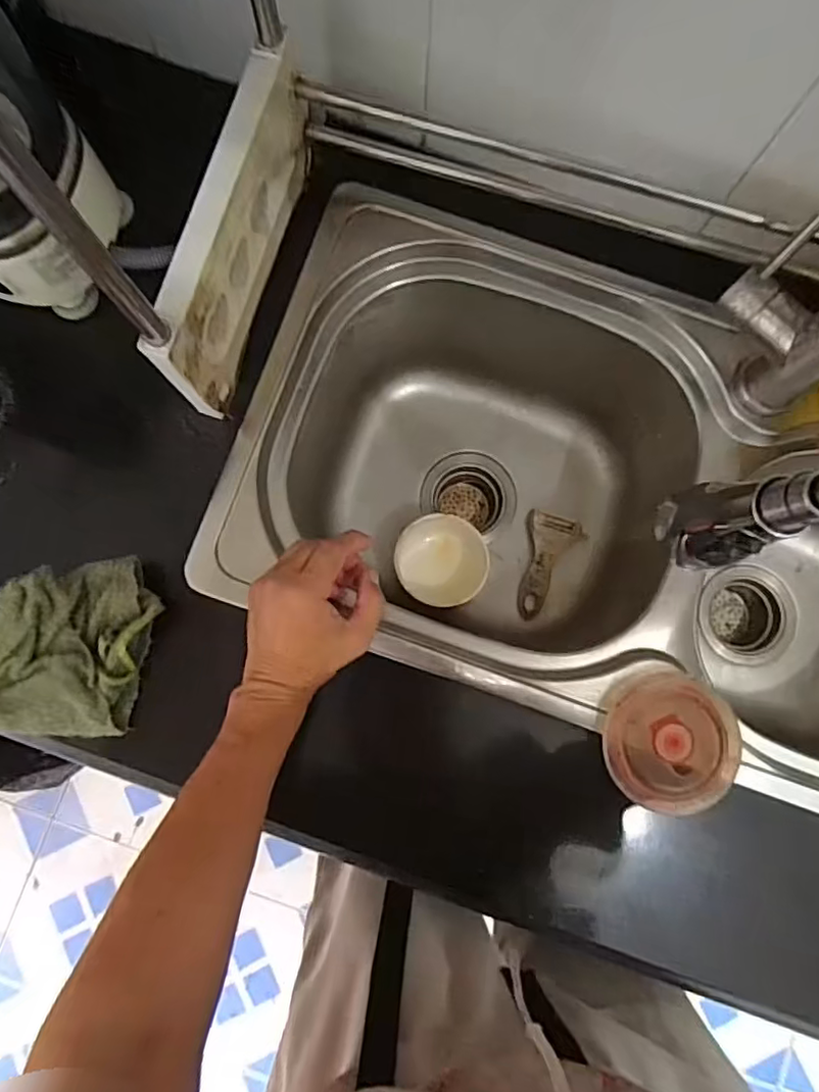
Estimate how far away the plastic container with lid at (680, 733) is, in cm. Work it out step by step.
Opposite edges: (670, 666), (670, 816)
Actual size ≈ 11.6 cm
Size in pixels = 816 - 666 = 150 px
Focal length ≈ 610 px
Distance from the camera = focal length · actual size / size in pixels = 610 · 11.6 / 150 = 47.2 cm
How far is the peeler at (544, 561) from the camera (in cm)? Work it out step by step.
Opposite edges: (539, 509), (526, 622)
Actual size ≈ 12.7 cm
Size in pixels = √((539 - 526)² + (622 - 509)²) = 114 px
Distance from the camera = focal length · actual size / size in pixels = 610 · 12.7 / 114 = 68.0 cm
